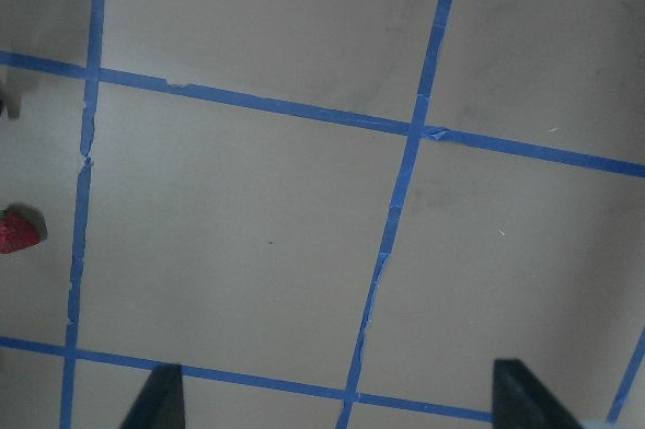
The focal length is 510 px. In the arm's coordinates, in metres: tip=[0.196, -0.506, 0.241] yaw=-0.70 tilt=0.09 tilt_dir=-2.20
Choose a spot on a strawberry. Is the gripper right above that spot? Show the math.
Strawberry: pixel (8, 232)
Going straight down, the gripper lands at: (312, 204)
Error right in the image ≈ -0.226 m
Error up in the image ≈ -0.010 m
Image right, in the arm's axes = (cos(yaw), sin(yaw)) = (cos(-0.70), sin(-0.70)) = (0.765, -0.644)
Image up, in the arm's axes = (-sin(yaw), cos(yaw)) = (0.644, 0.765)
Move = error right * image right + error up * image up = -0.226 * (0.765, -0.644) + (-0.010) * (0.644, 0.765) = (-0.179, 0.138) m
Goal = tip + move = (0.196, -0.506) + (-0.179, 0.138) = (0.017, -0.368) m
Length of the move = sqrt((-0.179)^2 + 0.138^2) = 0.226 m
Lined up (within 0.02 m)? 0.226 >= 0.02, so no
